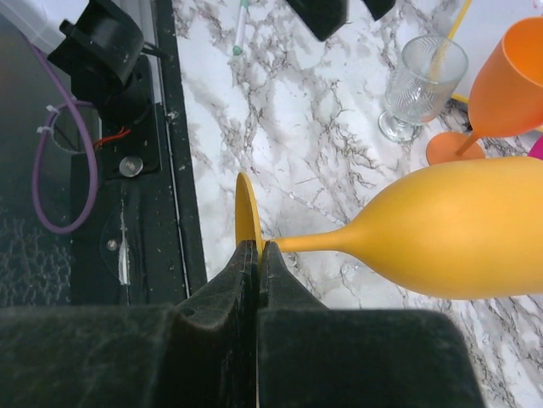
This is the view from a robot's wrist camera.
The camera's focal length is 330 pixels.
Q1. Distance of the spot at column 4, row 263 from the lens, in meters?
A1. 0.376 m

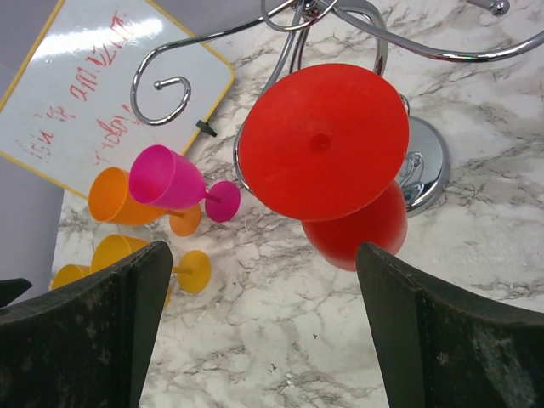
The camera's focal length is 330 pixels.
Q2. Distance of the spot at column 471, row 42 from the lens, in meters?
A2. 0.452 m

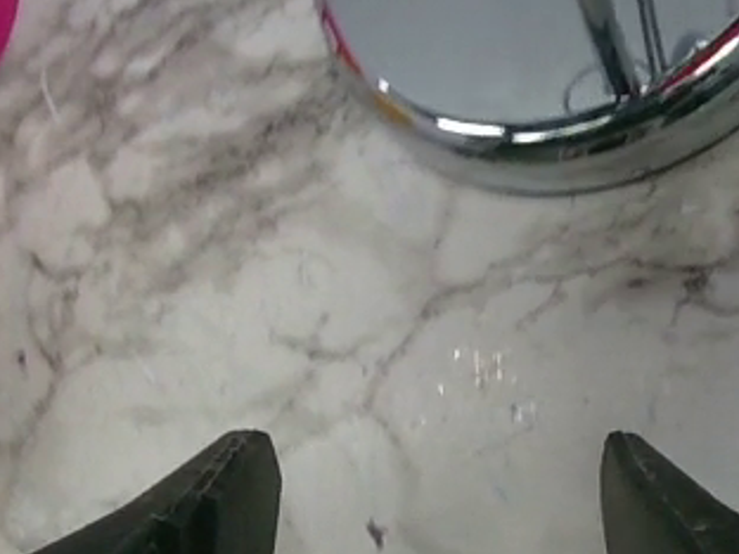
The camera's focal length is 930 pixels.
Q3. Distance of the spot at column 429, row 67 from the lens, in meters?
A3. 0.236 m

